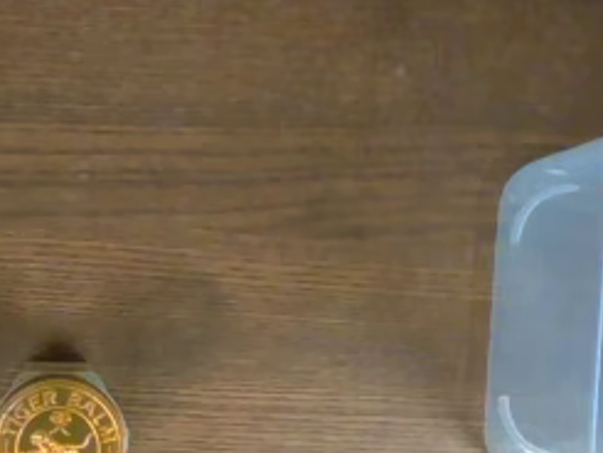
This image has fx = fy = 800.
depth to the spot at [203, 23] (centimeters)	28.4
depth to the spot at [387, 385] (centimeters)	29.2
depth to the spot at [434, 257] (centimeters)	30.1
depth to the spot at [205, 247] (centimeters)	27.8
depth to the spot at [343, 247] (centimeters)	29.2
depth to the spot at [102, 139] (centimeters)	27.1
